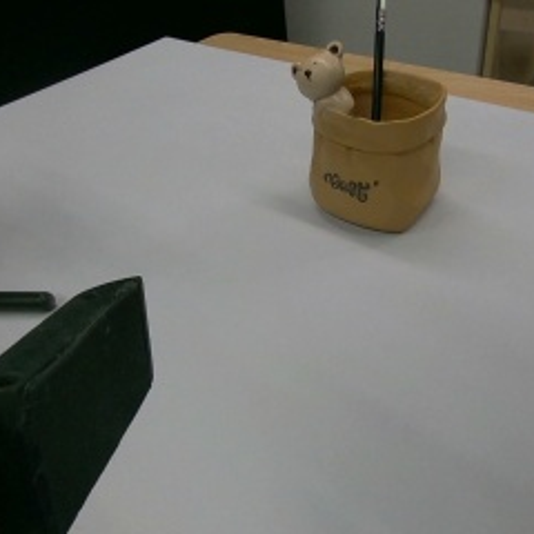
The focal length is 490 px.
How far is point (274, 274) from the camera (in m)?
0.29
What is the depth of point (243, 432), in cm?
21.5
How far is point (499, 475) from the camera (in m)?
0.19
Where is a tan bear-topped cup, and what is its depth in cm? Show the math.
Position in the image: (374, 159)
Opposite edges: (314, 143), (437, 156)
Span in the image = √((437 − 314)² + (156 − 143)²) = 124 px
Actual span ≈ 7.4 cm
Depth = focal length × actual span ÷ span in the image = 490 × 7.4 ÷ 124 = 29.2 cm
